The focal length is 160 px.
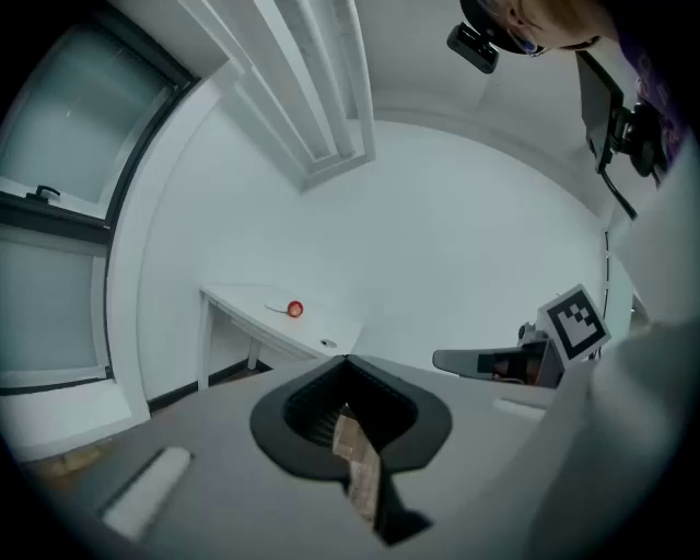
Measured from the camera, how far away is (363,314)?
3.621ft

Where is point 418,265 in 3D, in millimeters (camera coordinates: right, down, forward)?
(455, -85, 1055)

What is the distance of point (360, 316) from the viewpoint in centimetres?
110.7

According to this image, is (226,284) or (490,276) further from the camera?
(490,276)

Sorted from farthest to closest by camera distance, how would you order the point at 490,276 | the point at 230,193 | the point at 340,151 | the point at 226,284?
the point at 340,151, the point at 490,276, the point at 226,284, the point at 230,193

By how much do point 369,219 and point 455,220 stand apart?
624 mm

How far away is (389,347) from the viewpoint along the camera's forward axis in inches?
41.55

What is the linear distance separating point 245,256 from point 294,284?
0.416 metres

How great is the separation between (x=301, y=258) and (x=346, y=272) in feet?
1.210

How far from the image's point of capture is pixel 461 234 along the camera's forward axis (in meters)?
1.009

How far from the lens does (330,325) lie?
0.855m

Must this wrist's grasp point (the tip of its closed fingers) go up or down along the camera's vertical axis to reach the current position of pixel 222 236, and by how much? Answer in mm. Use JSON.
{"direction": "up", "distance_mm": 271}

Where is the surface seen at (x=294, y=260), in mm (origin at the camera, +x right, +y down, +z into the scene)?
(-428, -132, 1231)

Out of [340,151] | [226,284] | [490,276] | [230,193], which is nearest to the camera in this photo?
[230,193]

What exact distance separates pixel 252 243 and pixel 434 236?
1.209m

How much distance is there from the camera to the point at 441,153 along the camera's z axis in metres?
1.063

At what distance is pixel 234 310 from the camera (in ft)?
2.010

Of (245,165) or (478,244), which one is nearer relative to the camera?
(245,165)

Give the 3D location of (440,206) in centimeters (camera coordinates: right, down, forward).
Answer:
(64.8, -51.8, 104.9)

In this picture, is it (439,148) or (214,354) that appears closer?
(214,354)

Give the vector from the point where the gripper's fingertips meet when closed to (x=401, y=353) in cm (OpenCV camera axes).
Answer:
(34.3, 46.3, 92.6)

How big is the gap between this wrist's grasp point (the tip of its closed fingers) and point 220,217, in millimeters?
948

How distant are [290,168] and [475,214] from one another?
139.5cm

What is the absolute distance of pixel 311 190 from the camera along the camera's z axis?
1.255 metres

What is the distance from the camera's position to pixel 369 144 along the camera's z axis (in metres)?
1.031

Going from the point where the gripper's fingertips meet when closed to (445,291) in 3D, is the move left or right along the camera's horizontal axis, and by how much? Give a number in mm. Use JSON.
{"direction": "right", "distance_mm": 627}

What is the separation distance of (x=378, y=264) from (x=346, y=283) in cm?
26.4
